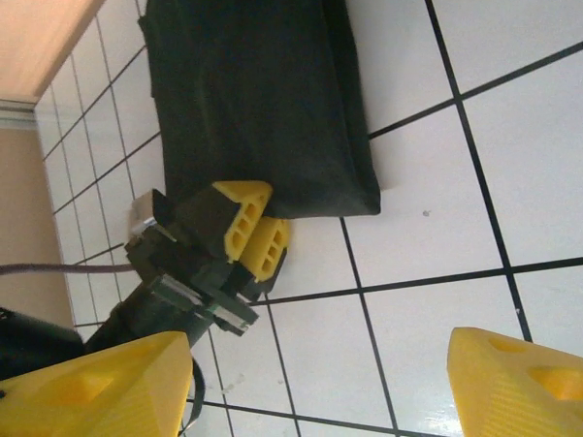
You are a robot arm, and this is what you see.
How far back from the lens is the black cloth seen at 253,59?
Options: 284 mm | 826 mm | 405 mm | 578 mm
284 mm
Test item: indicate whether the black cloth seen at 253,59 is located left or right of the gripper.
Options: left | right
left
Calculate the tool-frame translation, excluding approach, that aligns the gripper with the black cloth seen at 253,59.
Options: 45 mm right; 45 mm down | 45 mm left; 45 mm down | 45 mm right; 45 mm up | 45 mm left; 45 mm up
45 mm left; 45 mm up
